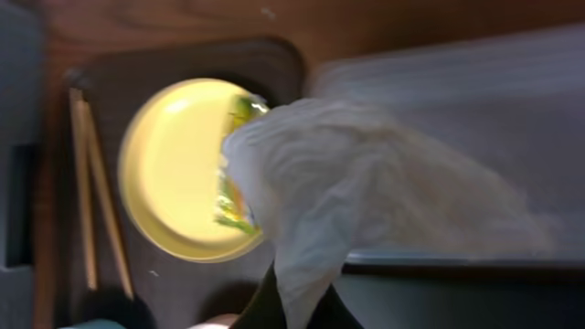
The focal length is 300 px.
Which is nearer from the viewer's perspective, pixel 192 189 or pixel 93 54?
pixel 192 189

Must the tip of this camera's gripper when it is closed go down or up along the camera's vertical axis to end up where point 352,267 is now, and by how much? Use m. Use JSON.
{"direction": "down", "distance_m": 0.065}

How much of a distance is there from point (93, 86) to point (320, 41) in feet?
0.908

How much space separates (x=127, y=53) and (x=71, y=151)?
138 mm

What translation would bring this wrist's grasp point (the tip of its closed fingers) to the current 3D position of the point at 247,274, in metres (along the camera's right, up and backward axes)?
(-0.044, -0.081, -0.212)

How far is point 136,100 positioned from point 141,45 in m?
0.067

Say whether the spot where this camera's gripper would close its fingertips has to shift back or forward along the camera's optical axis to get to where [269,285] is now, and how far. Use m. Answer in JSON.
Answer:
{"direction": "back", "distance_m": 0.024}

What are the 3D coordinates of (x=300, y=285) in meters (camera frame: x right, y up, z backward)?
(0.002, -0.029, -0.070)

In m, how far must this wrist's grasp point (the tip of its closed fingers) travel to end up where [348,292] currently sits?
0.218

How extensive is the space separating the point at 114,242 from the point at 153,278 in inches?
2.45

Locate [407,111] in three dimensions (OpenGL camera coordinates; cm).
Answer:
(11.2, 5.0, -28.3)

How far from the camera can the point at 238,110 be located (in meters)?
0.303

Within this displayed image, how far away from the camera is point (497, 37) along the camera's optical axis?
27.1 cm

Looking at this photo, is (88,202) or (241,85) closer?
(241,85)

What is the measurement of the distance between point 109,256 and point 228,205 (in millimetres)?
162

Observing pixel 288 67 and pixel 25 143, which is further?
pixel 25 143

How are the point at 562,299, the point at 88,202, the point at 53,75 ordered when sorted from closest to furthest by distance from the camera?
the point at 562,299
the point at 88,202
the point at 53,75

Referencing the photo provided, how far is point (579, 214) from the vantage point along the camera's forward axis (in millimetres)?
248

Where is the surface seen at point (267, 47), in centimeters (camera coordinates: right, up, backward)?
(-2.4, 12.2, -31.3)

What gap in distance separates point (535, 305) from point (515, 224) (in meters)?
0.070

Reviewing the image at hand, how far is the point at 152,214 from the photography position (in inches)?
12.82

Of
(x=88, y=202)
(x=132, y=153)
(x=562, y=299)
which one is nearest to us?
(x=562, y=299)

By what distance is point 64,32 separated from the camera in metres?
0.375

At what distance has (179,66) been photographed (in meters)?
0.334

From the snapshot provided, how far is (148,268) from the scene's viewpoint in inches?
13.01

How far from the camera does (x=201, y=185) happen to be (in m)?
0.321

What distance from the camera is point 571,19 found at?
0.260 metres
